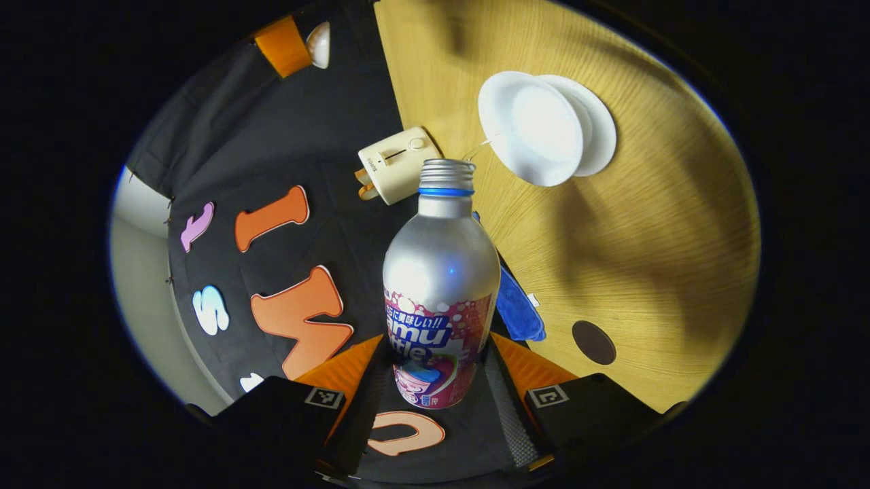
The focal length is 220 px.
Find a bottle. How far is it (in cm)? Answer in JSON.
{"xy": [442, 272], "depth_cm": 8.8}
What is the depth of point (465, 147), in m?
0.325
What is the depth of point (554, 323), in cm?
31.9
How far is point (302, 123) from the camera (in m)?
0.461
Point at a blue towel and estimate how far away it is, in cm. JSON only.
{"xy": [524, 321], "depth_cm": 41.0}
